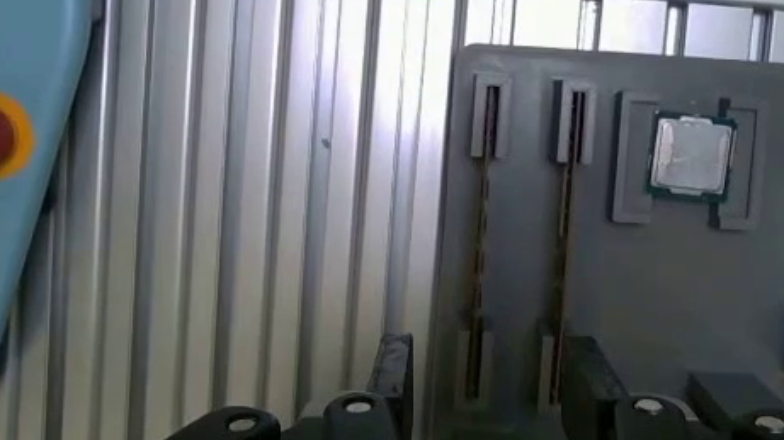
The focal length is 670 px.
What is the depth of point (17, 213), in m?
0.281
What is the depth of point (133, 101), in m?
0.307
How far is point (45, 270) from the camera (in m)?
0.313
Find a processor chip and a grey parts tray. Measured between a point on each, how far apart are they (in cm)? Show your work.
Processor chip: at (691, 145), depth ≈ 28.9 cm
Grey parts tray: at (684, 286), depth ≈ 30.5 cm
Offset across the image ≈ 6.4 cm
Depth offset = 30.5 − 28.9 = 1.6 cm
Total distance = √(offset across the image² + depth offset²) = √(6.4² + 1.6²) = 6.6 cm
